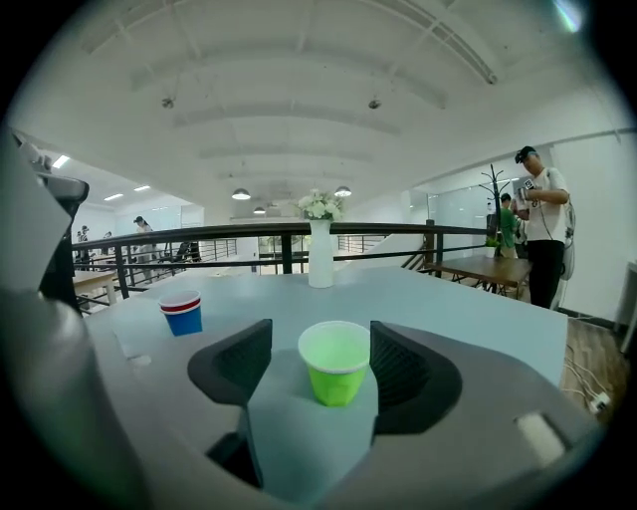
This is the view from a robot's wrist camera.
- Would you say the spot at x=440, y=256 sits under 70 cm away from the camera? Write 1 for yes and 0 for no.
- 0
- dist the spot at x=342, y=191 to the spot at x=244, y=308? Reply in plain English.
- My estimate is 478 cm.
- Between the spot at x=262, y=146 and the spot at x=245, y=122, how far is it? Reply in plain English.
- Roughly 110 cm.
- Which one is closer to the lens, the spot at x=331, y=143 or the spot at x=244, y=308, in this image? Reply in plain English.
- The spot at x=244, y=308 is closer.
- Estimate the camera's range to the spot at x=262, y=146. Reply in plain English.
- 391 cm.
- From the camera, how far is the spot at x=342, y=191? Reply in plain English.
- The camera is 460 cm from the spot at x=342, y=191.
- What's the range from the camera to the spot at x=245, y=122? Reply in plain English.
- The spot at x=245, y=122 sits about 281 cm away.
